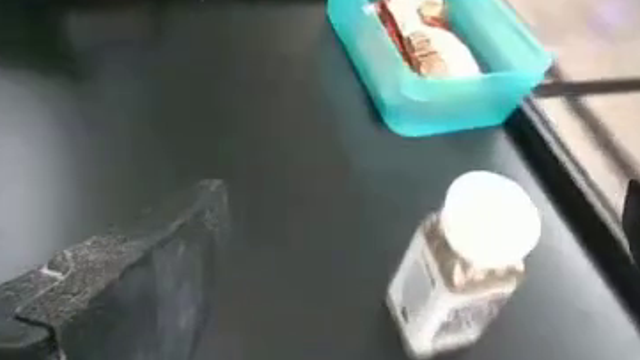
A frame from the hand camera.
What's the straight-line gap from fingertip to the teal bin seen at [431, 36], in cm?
Estimated at 38.8 centimeters.
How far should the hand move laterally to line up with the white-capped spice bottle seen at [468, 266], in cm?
Estimate: 2.6 centimeters right.
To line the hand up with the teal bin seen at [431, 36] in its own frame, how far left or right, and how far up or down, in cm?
Go 2.7 centimeters right and 5.8 centimeters down.
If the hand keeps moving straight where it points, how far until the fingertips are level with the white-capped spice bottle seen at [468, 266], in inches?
I'd say 4.6 inches.
